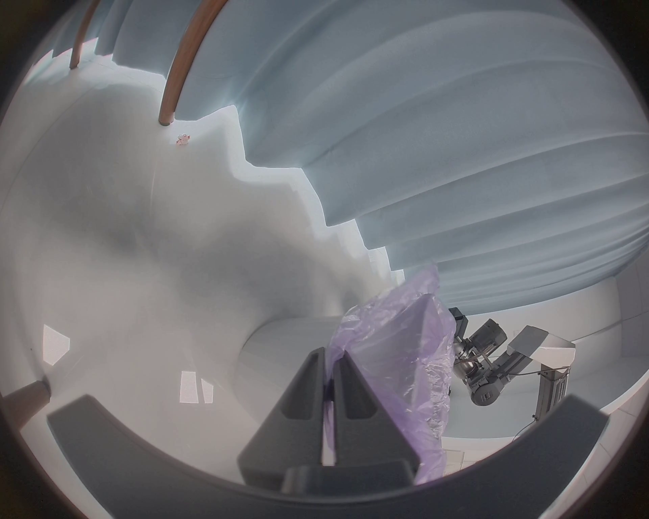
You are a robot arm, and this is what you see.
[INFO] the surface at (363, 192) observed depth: 13.2 inches
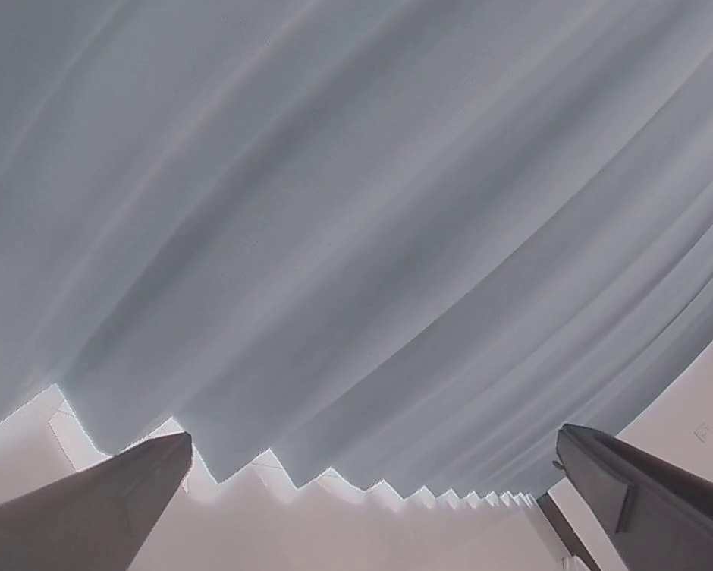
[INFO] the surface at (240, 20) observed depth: 9.5 inches
